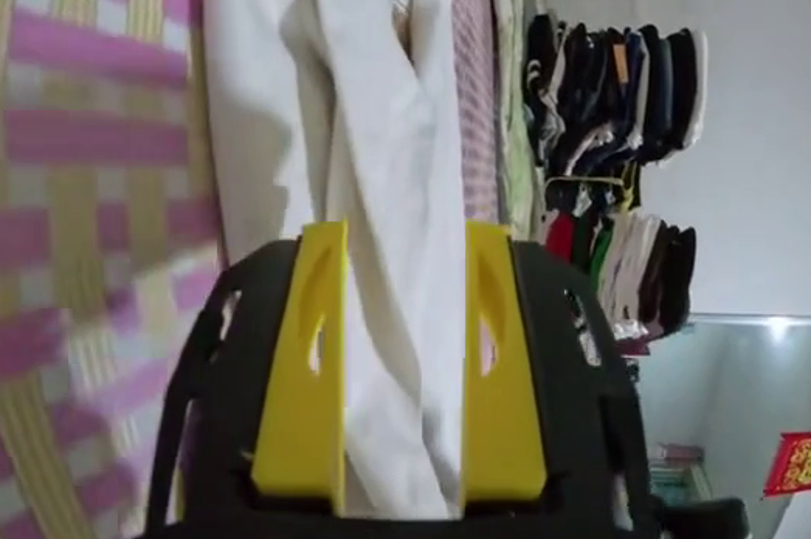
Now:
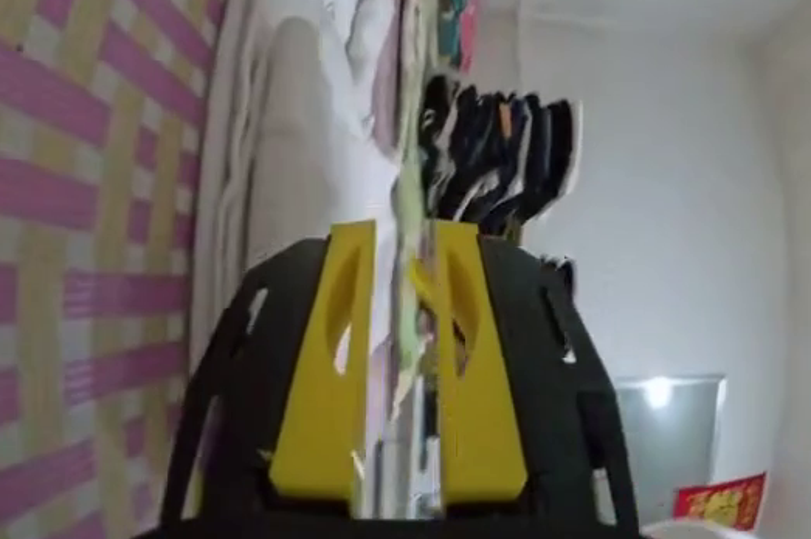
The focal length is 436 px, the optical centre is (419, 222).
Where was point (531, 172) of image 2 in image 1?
[651, 124]
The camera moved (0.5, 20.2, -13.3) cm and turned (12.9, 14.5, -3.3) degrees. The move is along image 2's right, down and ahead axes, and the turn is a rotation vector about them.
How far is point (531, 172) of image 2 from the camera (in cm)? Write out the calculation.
Same point in image 1: (651, 124)
Lens distortion: too large to triangulate
Depth ≈ 155.4 cm
